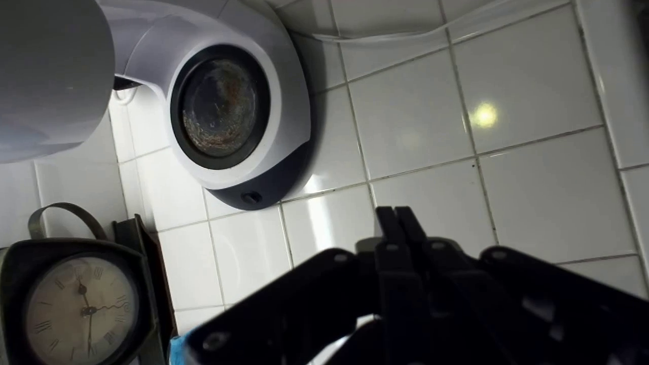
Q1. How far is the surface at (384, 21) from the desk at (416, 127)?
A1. about 12.0 centimetres

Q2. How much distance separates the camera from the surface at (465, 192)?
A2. about 36.1 centimetres

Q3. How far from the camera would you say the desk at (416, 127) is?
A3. about 38.1 centimetres

